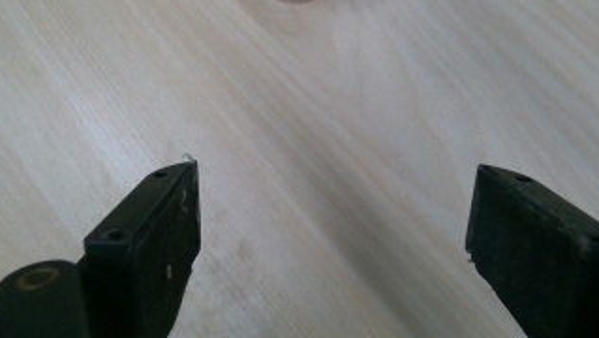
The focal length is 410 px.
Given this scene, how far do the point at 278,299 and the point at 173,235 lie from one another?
9.1 centimetres

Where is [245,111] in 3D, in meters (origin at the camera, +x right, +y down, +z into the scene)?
(-0.022, -0.023, 0.164)

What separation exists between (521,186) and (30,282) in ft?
0.295

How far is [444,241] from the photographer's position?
15.7cm

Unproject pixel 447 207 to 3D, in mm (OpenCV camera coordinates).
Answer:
(56, 15, 157)

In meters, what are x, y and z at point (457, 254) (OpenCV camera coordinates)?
(0.060, 0.032, 0.156)

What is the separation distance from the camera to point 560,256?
6.9cm

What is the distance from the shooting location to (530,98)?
15.5cm

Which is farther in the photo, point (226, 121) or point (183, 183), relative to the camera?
point (226, 121)

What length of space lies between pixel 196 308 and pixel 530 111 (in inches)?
5.94

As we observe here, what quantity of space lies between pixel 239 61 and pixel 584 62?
133 millimetres

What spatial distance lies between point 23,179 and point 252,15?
12.0cm

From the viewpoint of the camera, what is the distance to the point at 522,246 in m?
0.079

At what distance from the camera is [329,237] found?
160 millimetres

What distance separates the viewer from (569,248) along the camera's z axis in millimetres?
67

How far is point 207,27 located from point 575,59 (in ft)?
0.473

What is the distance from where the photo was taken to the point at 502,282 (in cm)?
8.7

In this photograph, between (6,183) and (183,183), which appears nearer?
(183,183)

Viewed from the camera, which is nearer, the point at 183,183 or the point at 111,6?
the point at 183,183

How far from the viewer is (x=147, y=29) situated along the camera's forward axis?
16.9 centimetres

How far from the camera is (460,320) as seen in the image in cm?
15.6
